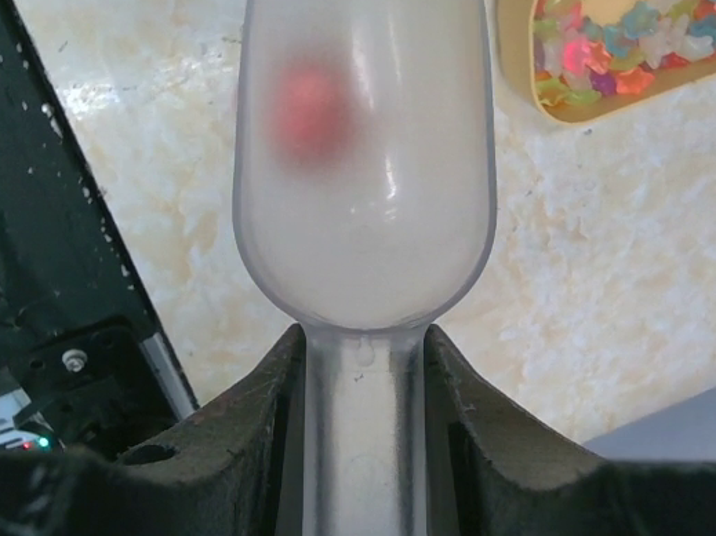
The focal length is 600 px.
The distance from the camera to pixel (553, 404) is 22.6 inches.
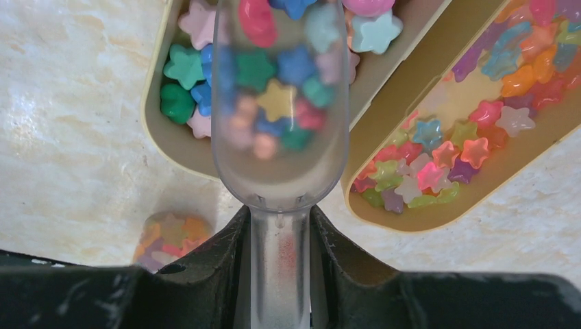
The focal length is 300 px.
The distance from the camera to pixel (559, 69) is 7.0 inches.
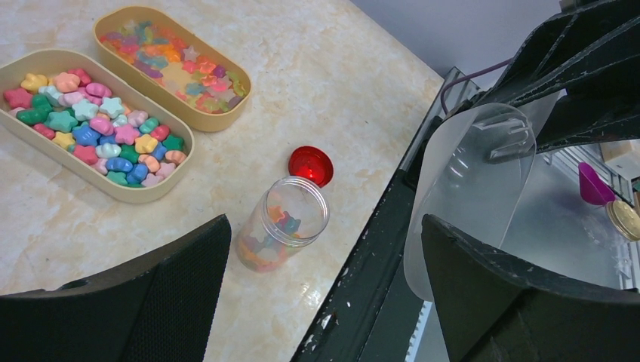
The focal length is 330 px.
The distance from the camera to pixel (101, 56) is 14.9 inches.
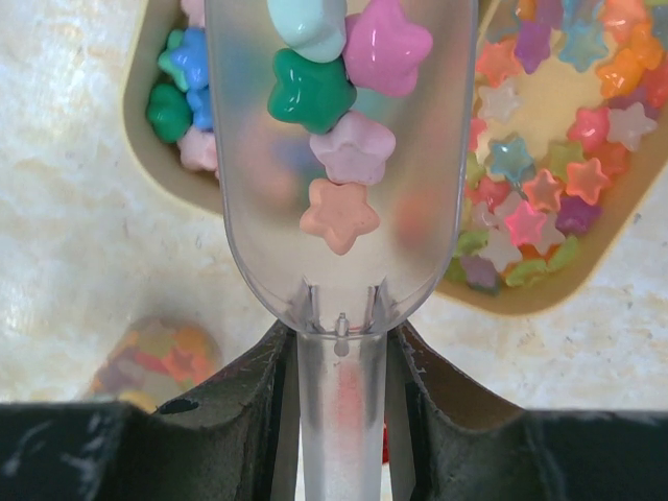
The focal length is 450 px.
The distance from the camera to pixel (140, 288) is 10.4 inches.
